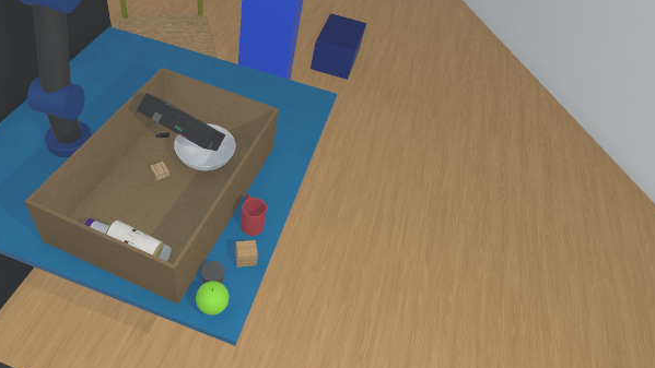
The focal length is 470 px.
camera depth of the cap at (212, 272): 1.16 m
Euclidean distance point (194, 151) to the mug at (253, 209): 0.30 m
camera range gap the mug at (253, 209) over point (161, 285): 0.22 m
camera depth of the block at (246, 253): 1.19 m
the box at (180, 122) z-depth: 1.25 m
point (34, 107) z-depth: 1.21 m
